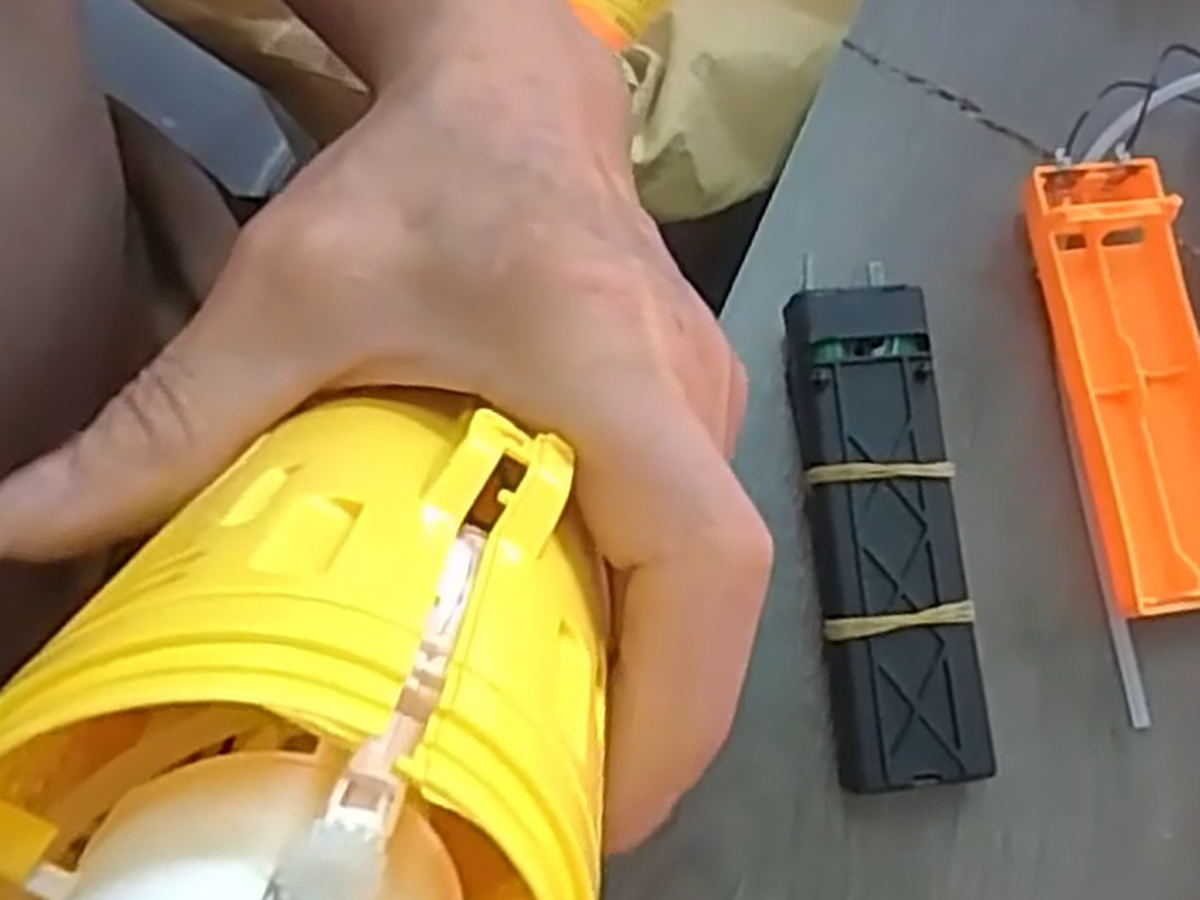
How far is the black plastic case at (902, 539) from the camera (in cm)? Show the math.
Endpoints: (853, 285), (918, 787)
Real size ≈ 11.5 cm
Size in the image = √((918 − 853)² + (787 − 285)²) = 506 px
Focal length ≈ 1180 px
Distance from the camera = focal length × real size ÷ size in the image = 1180 × 11.5 ÷ 506 = 26.8 cm
